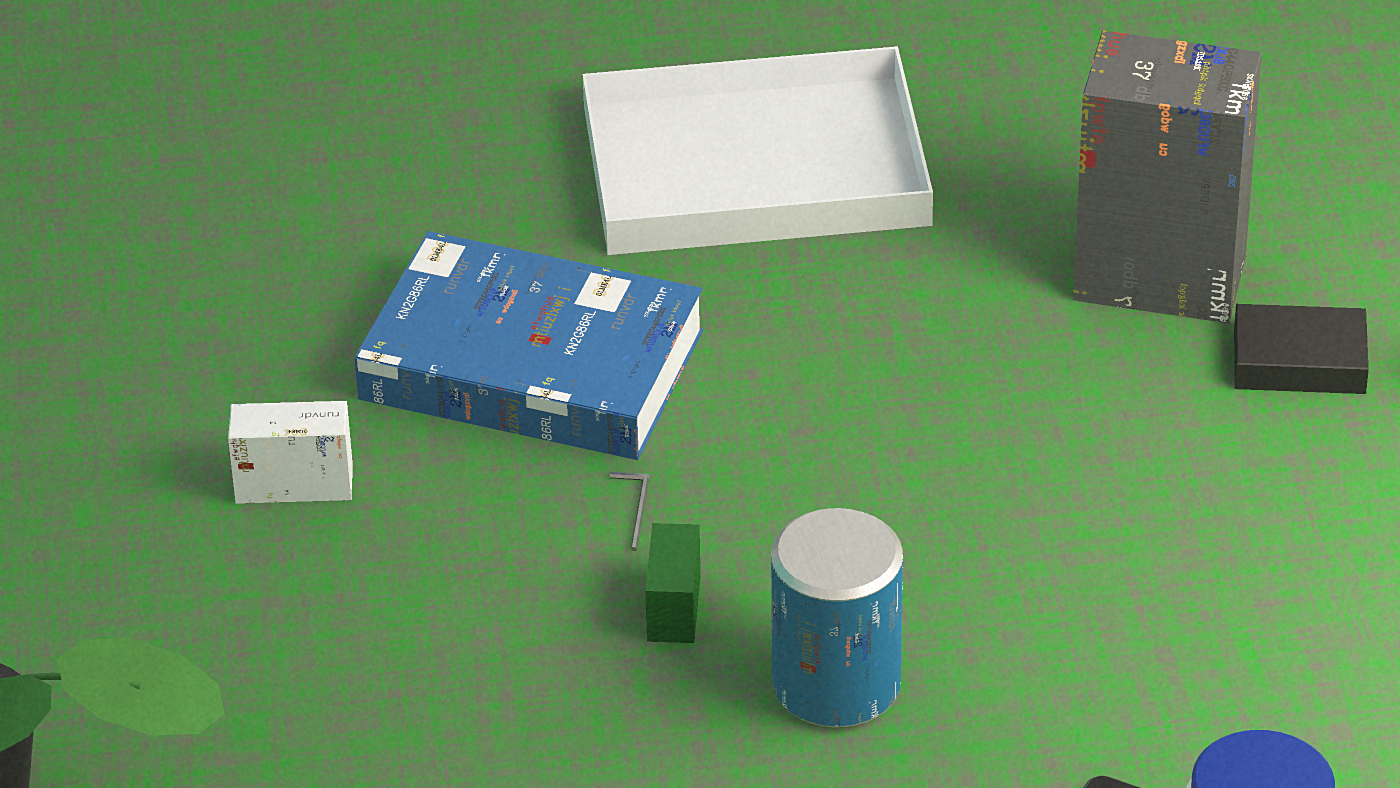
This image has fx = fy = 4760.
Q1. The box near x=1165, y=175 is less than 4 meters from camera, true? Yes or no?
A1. Yes.

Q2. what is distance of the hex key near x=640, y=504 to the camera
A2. Approx. 2.85 meters.

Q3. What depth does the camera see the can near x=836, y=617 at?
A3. Approx. 2.65 meters.

